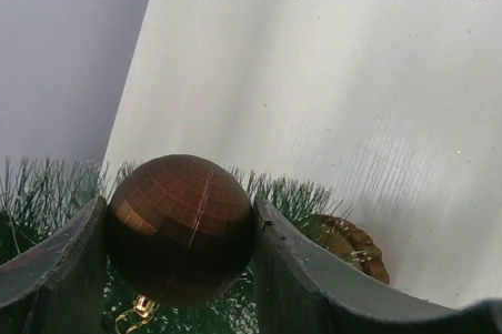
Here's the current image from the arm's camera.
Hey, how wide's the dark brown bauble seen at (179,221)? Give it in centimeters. The estimated width of the dark brown bauble seen at (179,221) is 4.5 cm.
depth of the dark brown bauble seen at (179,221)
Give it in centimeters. The dark brown bauble seen at (179,221) sits 12.0 cm from the camera.
